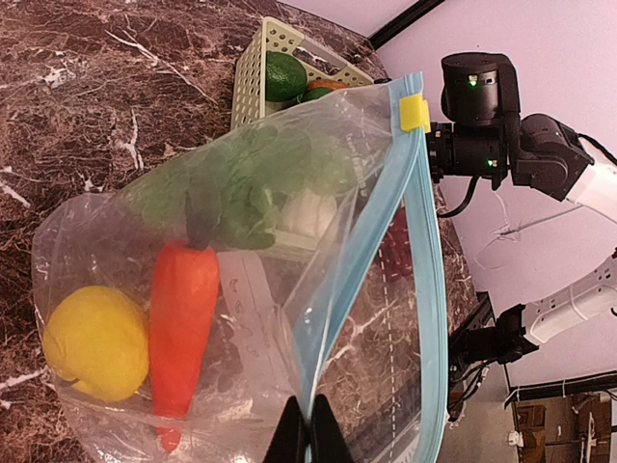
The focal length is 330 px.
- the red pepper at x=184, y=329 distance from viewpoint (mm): 191
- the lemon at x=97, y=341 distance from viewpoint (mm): 169
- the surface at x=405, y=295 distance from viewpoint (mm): 487
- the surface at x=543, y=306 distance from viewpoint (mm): 420
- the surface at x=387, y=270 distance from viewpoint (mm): 474
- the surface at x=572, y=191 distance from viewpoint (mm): 251
